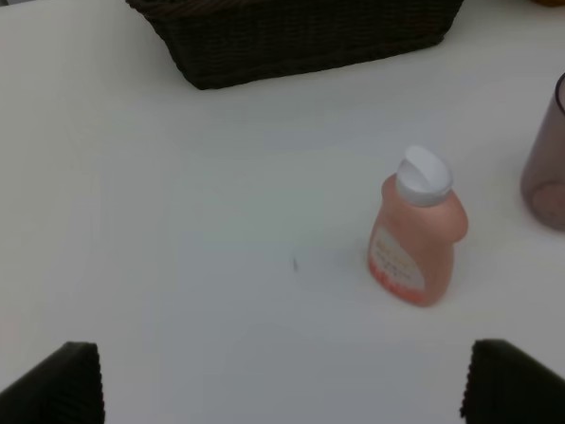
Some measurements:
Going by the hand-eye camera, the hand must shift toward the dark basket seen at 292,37 up.
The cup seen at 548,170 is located 11.8 in from the end effector's fingertips.
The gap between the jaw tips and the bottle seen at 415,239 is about 8.3 in.
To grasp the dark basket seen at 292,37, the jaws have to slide right.
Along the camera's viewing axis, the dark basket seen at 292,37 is 18.1 in out.
